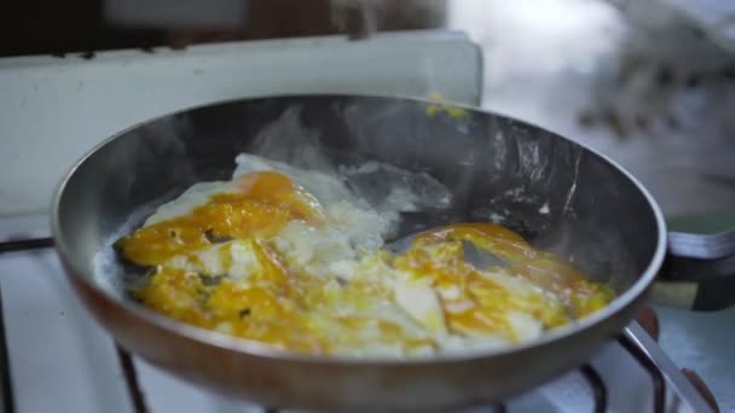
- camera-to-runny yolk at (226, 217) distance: 592 millimeters
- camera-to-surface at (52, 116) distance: 651 millimeters
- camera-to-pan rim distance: 435 millimeters
